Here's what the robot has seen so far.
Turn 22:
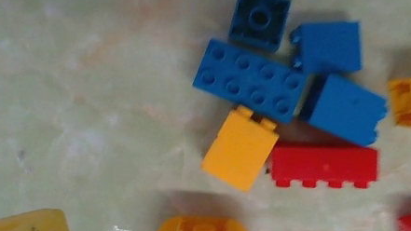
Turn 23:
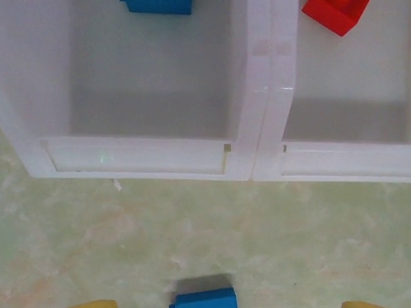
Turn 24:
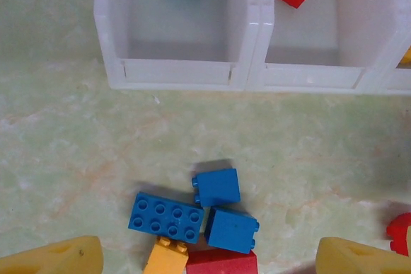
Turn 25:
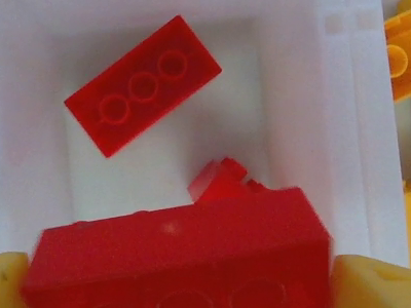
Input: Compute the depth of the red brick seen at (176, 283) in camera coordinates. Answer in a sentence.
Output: It's roughly 7.8 centimeters from the lens.
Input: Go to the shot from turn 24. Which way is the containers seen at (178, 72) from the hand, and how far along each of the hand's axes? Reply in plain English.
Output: Should be 2.8 centimeters to the left, 1.2 centimeters up and 16.9 centimeters forward.
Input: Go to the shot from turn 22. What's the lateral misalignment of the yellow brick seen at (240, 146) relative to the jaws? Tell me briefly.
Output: 0.4 centimeters to the left, more or less.
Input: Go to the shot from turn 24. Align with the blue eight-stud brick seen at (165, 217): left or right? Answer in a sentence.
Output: Pretty sure it's left.
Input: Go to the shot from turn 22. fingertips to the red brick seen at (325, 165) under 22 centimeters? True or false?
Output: true
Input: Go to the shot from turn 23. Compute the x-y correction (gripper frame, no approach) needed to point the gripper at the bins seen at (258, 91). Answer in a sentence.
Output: You'd go 1.2 centimeters to the right and 4.1 centimeters up.
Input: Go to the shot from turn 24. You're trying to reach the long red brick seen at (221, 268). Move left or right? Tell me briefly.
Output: Going by the photo, right.
